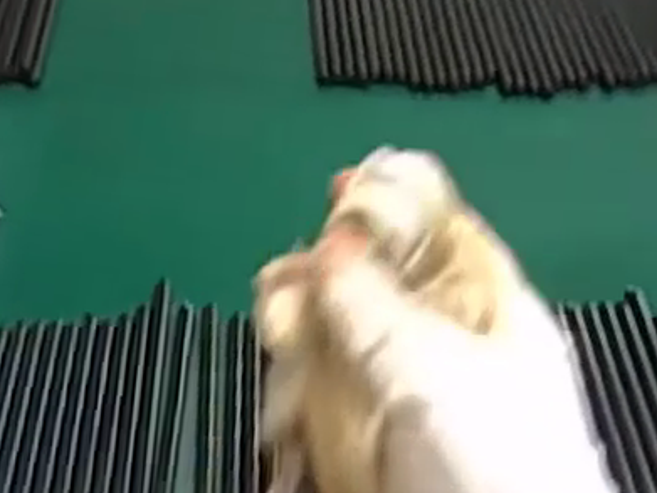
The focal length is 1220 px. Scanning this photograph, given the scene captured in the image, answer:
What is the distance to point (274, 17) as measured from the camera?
32.84 inches

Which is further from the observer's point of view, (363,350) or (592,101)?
(592,101)

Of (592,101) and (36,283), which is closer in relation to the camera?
(36,283)

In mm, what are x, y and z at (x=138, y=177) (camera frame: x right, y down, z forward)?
(-109, -39, 690)

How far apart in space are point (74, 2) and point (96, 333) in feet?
1.168

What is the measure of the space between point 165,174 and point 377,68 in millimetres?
163

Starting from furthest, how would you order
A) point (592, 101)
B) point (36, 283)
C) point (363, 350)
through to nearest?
point (592, 101) > point (36, 283) > point (363, 350)

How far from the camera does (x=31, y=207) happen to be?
656mm

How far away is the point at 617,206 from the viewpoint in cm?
68.6

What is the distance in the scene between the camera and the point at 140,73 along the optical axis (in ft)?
2.539

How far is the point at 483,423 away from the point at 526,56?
0.556 meters

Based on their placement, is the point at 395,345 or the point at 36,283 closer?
the point at 395,345

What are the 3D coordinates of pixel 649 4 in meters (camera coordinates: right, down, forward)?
(0.225, -0.170, 0.874)

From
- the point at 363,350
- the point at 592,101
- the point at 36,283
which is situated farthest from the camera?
the point at 592,101

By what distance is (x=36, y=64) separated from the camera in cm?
77.0

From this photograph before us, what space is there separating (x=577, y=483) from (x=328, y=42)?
54.8 centimetres

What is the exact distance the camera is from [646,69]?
2.626 ft

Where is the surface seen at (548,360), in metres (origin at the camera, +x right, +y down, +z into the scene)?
(0.054, 0.028, 0.302)

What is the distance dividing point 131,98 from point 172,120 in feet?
0.117

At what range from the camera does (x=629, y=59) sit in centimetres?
80.6

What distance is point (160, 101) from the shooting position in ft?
2.456

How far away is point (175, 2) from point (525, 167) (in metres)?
0.288

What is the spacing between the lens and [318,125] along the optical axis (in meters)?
0.736
